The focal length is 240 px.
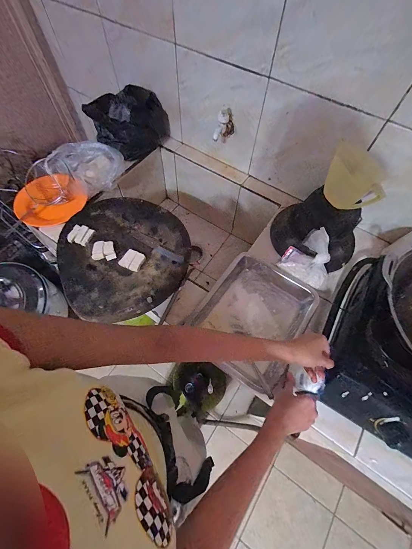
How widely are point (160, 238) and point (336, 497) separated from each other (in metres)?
1.315

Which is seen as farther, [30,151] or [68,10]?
[30,151]

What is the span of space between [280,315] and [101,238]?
1.739ft

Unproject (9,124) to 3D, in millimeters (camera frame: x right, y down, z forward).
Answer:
(-766, -586, 951)

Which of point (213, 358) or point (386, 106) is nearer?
point (213, 358)

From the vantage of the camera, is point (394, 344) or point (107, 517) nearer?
point (107, 517)

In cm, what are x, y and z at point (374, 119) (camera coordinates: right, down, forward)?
(37.7, -34.8, 54.6)

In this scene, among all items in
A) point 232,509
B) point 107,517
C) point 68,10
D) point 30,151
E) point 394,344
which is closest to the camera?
point 107,517

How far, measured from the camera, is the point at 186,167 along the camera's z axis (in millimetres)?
984

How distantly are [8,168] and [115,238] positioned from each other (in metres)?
0.910

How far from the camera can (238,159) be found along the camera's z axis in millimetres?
868

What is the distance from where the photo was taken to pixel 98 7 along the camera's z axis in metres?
0.861

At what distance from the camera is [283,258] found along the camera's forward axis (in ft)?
2.258

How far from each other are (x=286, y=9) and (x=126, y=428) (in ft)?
2.594

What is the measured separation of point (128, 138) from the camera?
0.838 metres

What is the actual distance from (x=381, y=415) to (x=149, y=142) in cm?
102.4

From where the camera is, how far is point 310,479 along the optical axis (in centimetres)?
108.1

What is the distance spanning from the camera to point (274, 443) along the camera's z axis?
404 mm

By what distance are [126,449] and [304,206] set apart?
66.8cm

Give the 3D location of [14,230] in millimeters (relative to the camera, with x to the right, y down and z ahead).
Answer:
(-845, -196, 1073)

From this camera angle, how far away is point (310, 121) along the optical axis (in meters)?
0.644

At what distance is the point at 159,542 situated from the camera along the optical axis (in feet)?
0.613

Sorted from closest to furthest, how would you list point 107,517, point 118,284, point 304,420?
point 107,517 → point 304,420 → point 118,284
